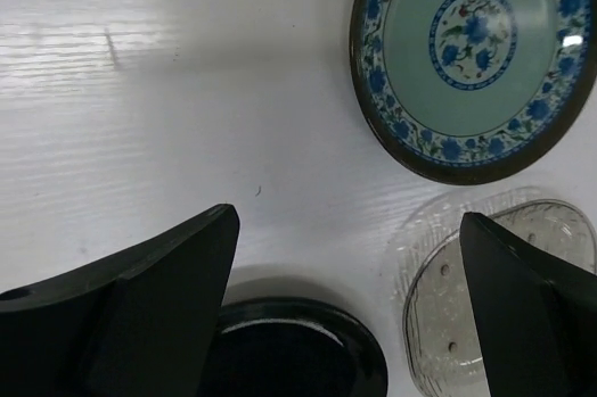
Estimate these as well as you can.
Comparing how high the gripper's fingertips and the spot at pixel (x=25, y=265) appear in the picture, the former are higher.
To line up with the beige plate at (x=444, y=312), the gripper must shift right.
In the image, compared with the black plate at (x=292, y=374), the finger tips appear higher.
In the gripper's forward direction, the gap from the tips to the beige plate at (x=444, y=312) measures 3 centimetres.
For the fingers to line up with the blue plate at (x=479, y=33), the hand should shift 7 centimetres to the right.
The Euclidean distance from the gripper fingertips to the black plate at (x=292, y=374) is 15 centimetres.
